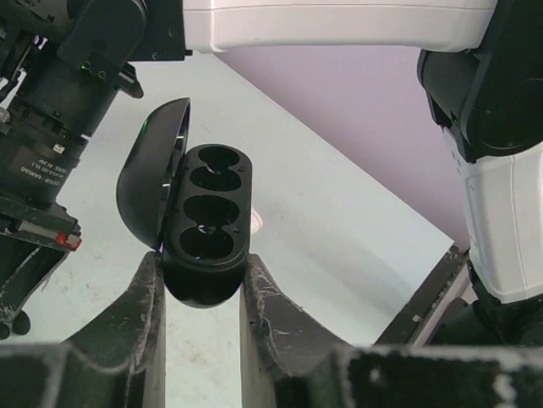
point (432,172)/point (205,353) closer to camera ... Point (205,353).
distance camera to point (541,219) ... 39 cm.
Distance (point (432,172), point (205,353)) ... 58 cm.
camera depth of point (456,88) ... 32 cm.
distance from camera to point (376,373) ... 4 cm.
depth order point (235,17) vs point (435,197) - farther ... Point (435,197).
